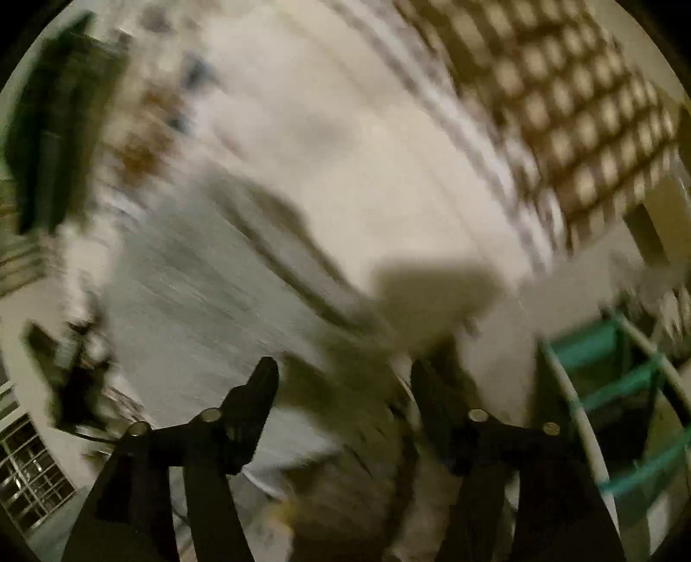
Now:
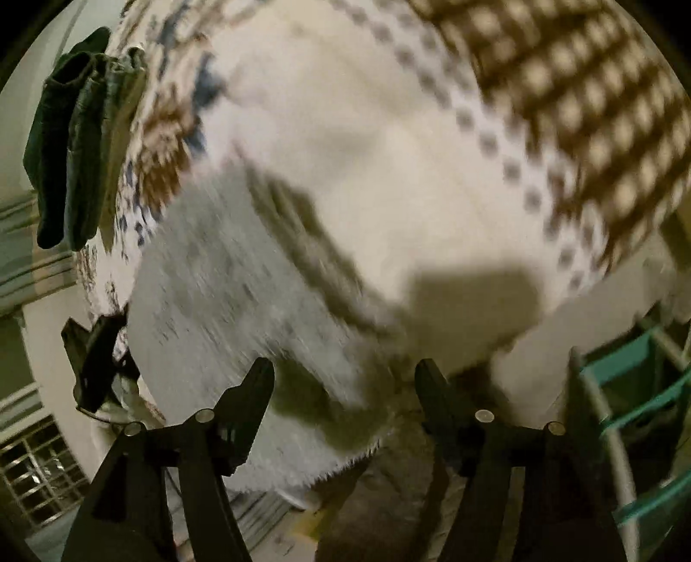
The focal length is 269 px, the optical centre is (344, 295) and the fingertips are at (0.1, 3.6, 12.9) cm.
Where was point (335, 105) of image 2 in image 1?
[320, 96]
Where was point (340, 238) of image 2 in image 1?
[318, 229]
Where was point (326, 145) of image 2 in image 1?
[308, 131]
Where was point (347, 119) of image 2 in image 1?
[329, 109]
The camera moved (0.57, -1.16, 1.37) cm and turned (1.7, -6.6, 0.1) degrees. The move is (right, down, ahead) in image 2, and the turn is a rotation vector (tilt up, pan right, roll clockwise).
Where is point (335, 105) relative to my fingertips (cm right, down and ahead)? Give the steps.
In image 1: (320, 96)
Lens distortion: too large to triangulate
Depth by eye ≈ 13.7 cm
Right of the camera ≈ -0.5 cm
Down from the camera ≈ -11.9 cm
Offset = (right, down, depth) - fingertips = (-0.5, -11.9, 13.7) - (0.1, 3.6, 12.9) = (-0.6, -15.5, 0.8) cm
Between the fingers? no
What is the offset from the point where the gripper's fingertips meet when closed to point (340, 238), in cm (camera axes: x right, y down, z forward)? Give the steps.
In image 1: (318, 229)
Lens distortion: too large to triangulate
Depth by eye ≈ 18.1 cm
Right of the camera = (x - centre x) × depth / focal length = (340 - 344) × 18.1 / 269 = -0.3 cm
Down from the camera = (y - centre y) × depth / focal length = (238 - 295) × 18.1 / 269 = -3.8 cm
Offset = (right, down, depth) - fingertips = (-0.3, -3.8, 18.1) - (0.1, 3.6, 12.9) = (-0.4, -7.4, 5.2) cm
Between the fingers? no
